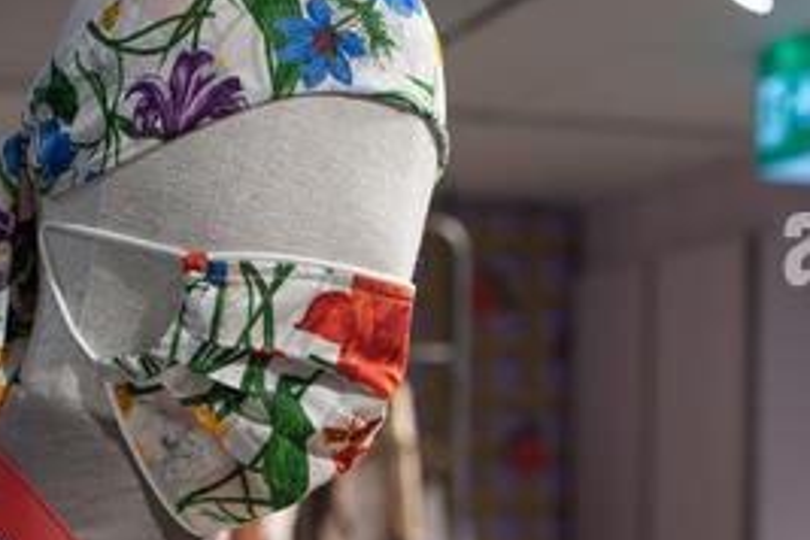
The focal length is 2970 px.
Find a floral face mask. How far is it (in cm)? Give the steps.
Position in the image: (256, 380)
Endpoints: (119, 426), (411, 326)
Span in the image = sqrt((411 - 119)^2 + (426 - 326)^2) = 309 px
Actual span ≈ 12.5 cm
Distance from the camera = focal length * actual span / span in the image = 2970 * 12.5 / 309 = 120.1 cm
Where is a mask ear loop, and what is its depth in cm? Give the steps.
Position in the image: (62, 301)
Endpoints: (37, 235), (92, 365)
Span in the image = sqrt((92 - 37)^2 + (365 - 235)^2) = 141 px
Actual span ≈ 5.7 cm
Distance from the camera = focal length * actual span / span in the image = 2970 * 5.7 / 141 = 120.1 cm
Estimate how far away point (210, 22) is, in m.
1.190
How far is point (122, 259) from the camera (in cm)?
119.3
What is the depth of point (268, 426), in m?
1.206
